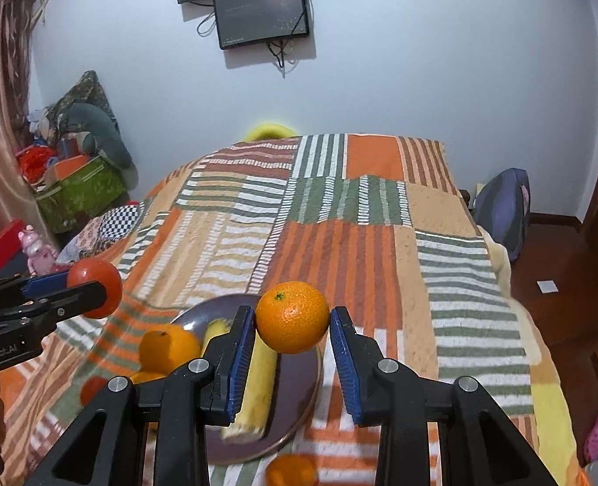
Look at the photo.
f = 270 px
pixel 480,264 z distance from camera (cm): 33.5
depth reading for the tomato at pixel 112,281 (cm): 15.6
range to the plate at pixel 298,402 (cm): 20.0
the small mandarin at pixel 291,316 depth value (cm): 10.4
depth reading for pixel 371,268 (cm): 34.1
